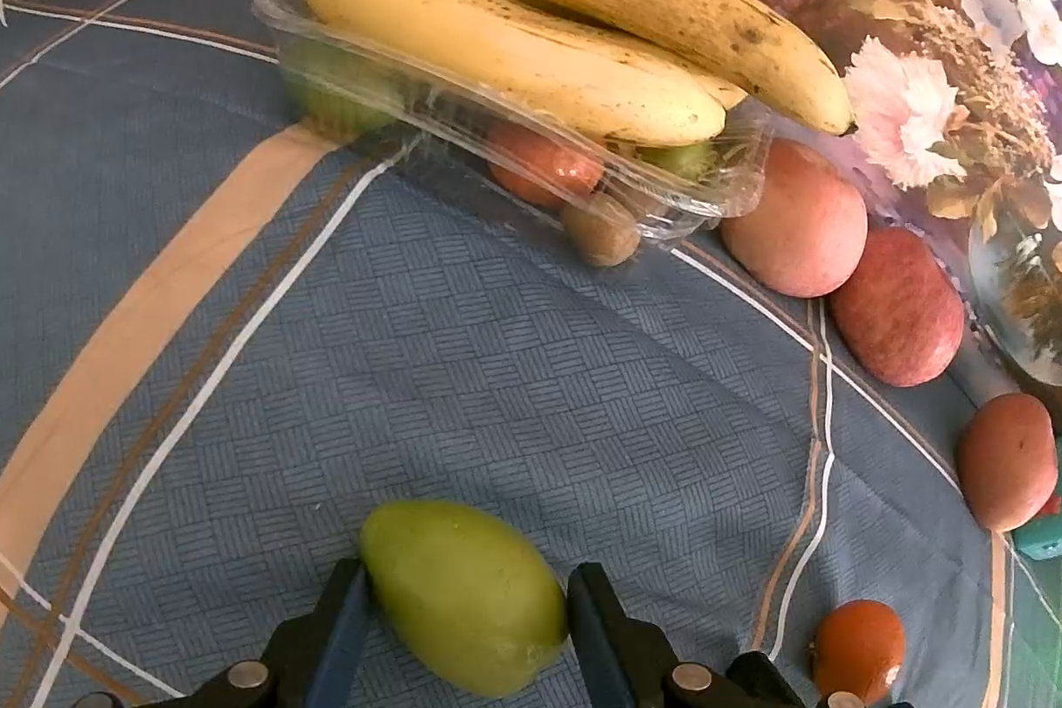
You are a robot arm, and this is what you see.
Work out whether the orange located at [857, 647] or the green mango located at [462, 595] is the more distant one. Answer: The orange.
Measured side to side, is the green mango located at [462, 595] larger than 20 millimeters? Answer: Yes.
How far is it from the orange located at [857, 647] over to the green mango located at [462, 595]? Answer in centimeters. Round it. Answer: Around 14 centimeters.
